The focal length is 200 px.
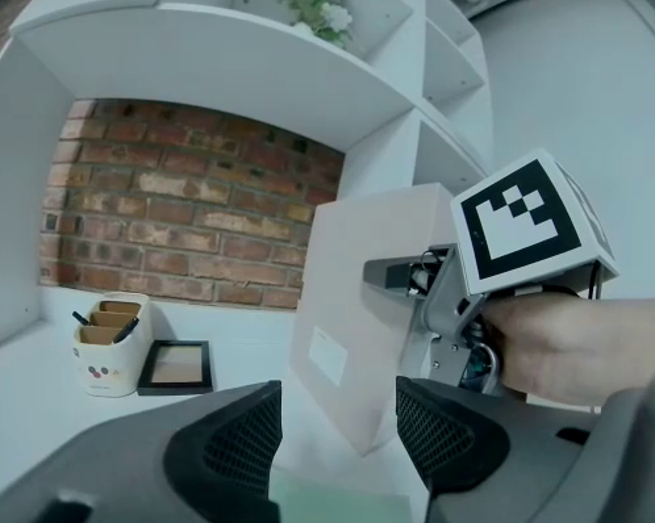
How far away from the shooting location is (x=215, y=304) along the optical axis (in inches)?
17.75

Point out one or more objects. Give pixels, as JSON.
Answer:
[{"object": "label", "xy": [329, 356]}]

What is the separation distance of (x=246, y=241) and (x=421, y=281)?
43.3 cm

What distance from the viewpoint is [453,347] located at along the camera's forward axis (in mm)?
113

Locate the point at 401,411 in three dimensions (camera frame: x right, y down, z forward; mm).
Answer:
(36, 72, 76)

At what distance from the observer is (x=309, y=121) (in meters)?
0.38

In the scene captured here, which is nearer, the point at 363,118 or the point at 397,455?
the point at 397,455

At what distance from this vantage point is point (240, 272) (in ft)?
1.55

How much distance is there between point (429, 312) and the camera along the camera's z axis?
116mm

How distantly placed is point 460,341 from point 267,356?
383mm

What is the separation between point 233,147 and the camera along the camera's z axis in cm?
43.3

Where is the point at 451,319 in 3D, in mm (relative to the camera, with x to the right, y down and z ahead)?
(73, 33, 102)

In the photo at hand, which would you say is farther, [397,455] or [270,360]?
[270,360]

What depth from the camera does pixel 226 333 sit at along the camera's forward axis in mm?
397

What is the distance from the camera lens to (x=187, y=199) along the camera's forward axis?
40.5 centimetres

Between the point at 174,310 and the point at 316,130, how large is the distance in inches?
19.44

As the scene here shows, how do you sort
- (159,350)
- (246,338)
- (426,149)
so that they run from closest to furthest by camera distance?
1. (159,350)
2. (426,149)
3. (246,338)

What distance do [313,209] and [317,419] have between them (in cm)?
47.9
